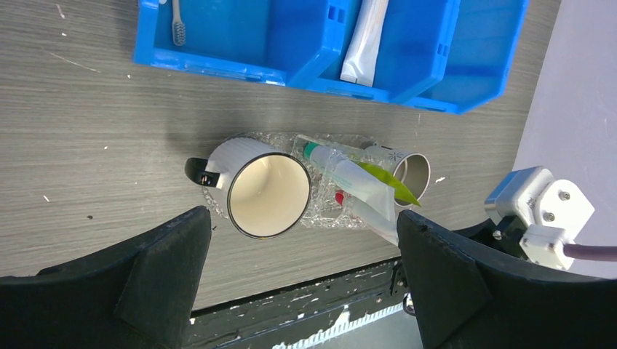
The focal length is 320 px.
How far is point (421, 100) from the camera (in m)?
0.44
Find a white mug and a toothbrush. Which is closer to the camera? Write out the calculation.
White mug: pixel (255, 177), depth ≈ 39.7 cm
Toothbrush: pixel (178, 32), depth ≈ 30.4 cm
Depths: 30.4 < 39.7
Closer to the camera: toothbrush
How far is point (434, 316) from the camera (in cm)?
10.6
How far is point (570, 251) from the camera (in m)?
0.17
